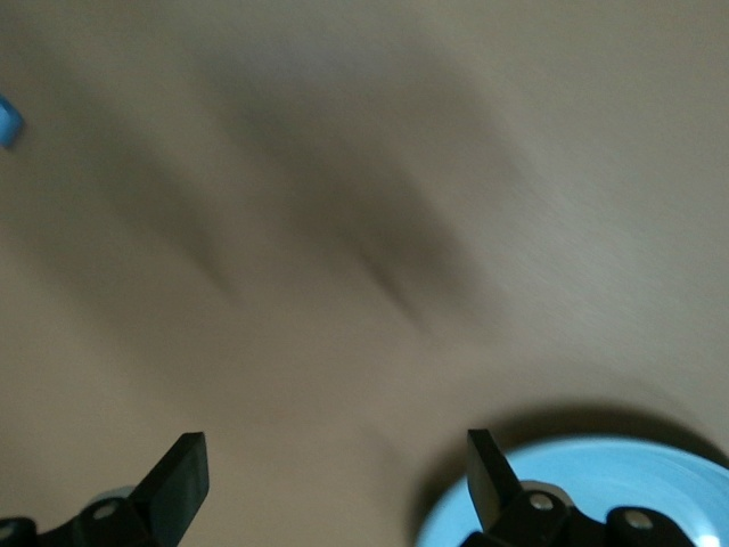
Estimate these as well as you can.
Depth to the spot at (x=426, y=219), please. 22.4 centimetres
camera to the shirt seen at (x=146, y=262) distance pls Not in frame
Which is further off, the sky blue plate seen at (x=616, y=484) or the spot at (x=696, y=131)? The sky blue plate seen at (x=616, y=484)
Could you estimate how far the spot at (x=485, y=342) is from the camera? 23.4 centimetres
